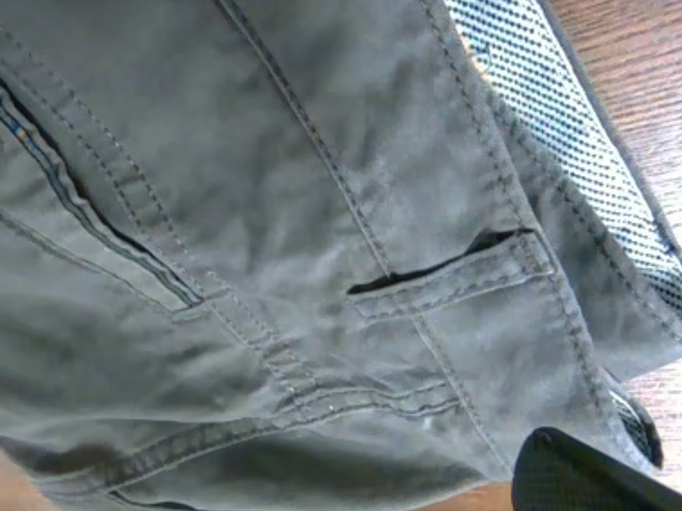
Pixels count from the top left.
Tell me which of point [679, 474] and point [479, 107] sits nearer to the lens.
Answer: point [479, 107]
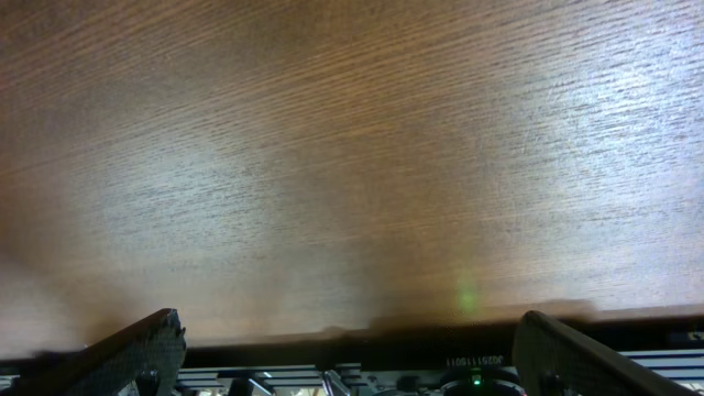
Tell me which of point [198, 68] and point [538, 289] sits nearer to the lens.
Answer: point [198, 68]
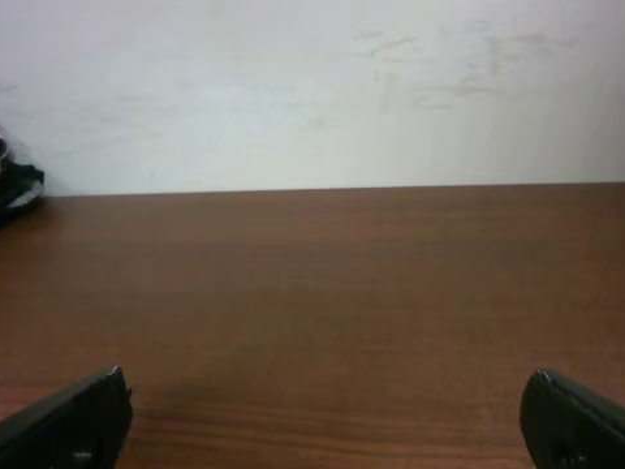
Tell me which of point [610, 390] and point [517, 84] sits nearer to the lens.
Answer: point [610, 390]
